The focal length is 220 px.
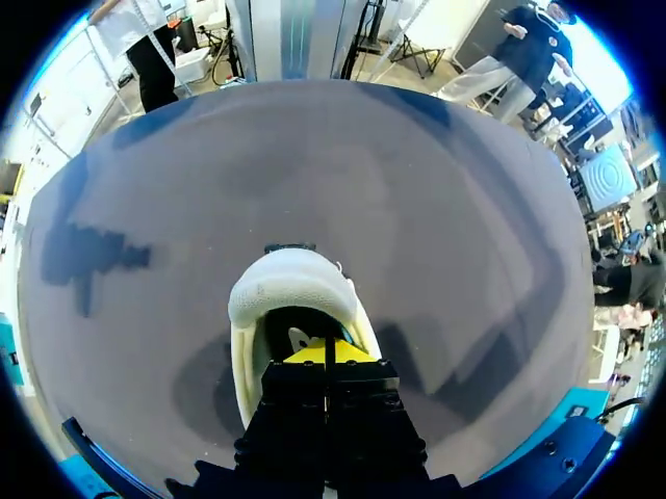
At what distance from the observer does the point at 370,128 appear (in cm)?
23.0

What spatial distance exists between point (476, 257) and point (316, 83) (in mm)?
308

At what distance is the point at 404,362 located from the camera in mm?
176

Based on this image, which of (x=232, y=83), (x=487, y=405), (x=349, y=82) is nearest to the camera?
(x=487, y=405)

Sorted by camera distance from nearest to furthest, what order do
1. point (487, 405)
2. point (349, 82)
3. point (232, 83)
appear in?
1. point (487, 405)
2. point (349, 82)
3. point (232, 83)

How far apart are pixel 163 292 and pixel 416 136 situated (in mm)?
335

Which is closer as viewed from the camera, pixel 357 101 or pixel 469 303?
pixel 469 303

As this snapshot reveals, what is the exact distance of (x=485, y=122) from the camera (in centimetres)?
28.7

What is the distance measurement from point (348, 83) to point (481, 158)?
227 mm

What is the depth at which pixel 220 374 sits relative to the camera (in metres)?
0.153

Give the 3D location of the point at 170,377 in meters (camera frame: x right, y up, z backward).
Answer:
(-0.153, -0.118, -0.143)

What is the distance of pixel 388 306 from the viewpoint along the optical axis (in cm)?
18.6

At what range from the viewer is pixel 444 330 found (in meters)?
0.187

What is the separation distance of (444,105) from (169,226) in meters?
0.429

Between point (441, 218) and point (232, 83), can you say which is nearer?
point (441, 218)

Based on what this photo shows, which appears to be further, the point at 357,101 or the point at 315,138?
the point at 357,101

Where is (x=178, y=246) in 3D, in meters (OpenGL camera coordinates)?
(-0.144, 0.007, -0.172)

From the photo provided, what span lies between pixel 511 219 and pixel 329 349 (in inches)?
12.27

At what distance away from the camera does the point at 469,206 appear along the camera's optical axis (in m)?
0.225

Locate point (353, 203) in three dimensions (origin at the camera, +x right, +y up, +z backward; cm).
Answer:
(2.1, 4.8, -20.3)

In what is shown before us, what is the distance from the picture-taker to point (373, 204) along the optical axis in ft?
0.674

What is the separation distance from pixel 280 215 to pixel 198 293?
0.336 feet

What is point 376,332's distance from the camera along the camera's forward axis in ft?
0.588
